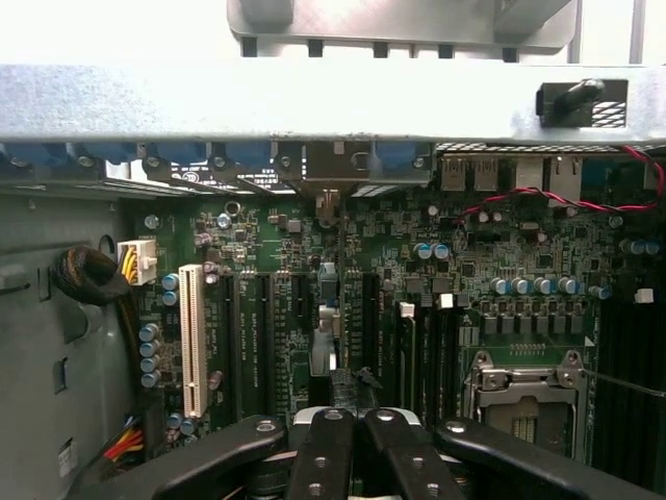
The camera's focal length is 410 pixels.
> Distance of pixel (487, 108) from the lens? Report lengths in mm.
86
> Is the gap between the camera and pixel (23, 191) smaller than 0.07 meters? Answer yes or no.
no
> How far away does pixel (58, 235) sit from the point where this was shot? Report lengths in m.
0.18
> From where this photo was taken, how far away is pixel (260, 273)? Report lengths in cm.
24
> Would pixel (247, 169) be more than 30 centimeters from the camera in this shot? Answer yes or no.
no
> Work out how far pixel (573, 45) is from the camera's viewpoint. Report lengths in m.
0.25
